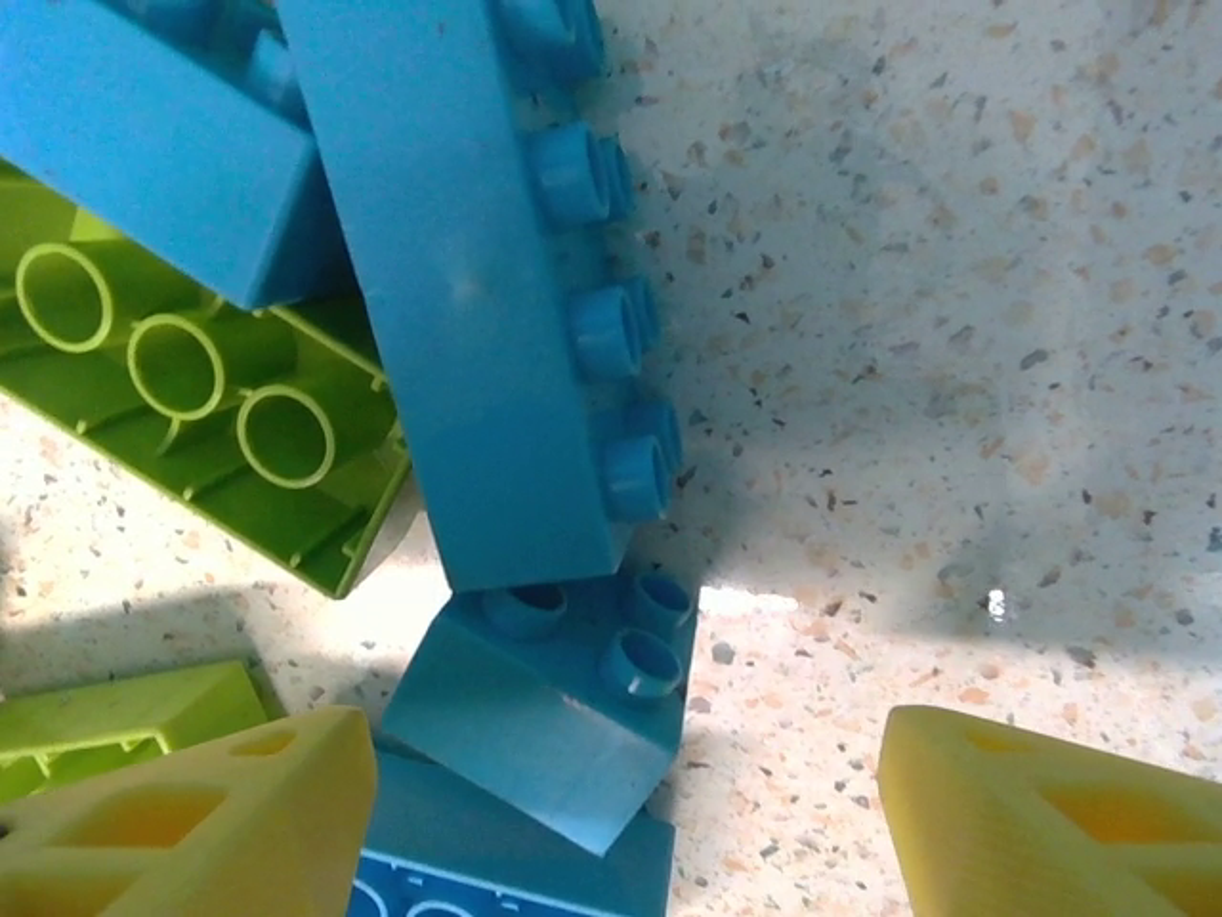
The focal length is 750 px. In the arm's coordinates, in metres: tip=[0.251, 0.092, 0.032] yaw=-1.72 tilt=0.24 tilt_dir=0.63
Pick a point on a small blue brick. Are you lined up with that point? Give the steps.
Small blue brick: pixel (541, 692)
Spot straight below the gripper: (625, 743)
Gap right in the picture ≈ -0.009 m
Gap up in the picture ≈ 0.012 m
Picture right, in the arm's axes = (cos(yaw), sin(yaw)) = (cos(-1.72), sin(-1.72)) = (-0.149, -0.989)
Picture up, in the arm's axes = (-sin(yaw), cos(yaw)) = (0.989, -0.149)
Move = gap right · picture right + gap up · picture up = -0.009 · (-0.149, -0.989) + 0.012 · (0.989, -0.149) = (0.013, 0.007) m
Target = tip + move = (0.251, 0.092) + (0.013, 0.007) = (0.264, 0.099) m
Distance to move = √(0.013² + 0.007²) = 0.015 m
Lined up (within 0.02 m)? 0.015 < 0.02, so yes
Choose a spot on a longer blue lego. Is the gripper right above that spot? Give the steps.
Longer blue lego: pixel (478, 201)
Spot straight below the gripper: (625, 743)
Gap right in the picture ≈ -0.012 m
Gap up in the picture ≈ 0.064 m
Picture right, in the arm's axes = (cos(yaw), sin(yaw)) = (cos(-1.72), sin(-1.72)) = (-0.149, -0.989)
Picture up, in the arm's axes = (-sin(yaw), cos(yaw)) = (0.989, -0.149)
Move = gap right · picture right + gap up · picture up = -0.012 · (-0.149, -0.989) + 0.064 · (0.989, -0.149) = (0.065, 0.002) m
Target = tip + move = (0.251, 0.092) + (0.065, 0.002) = (0.316, 0.094) m
Distance to move = √(0.065² + 0.002²) = 0.065 m
Lined up (within 0.02 m)? 0.065 ≥ 0.02, so no
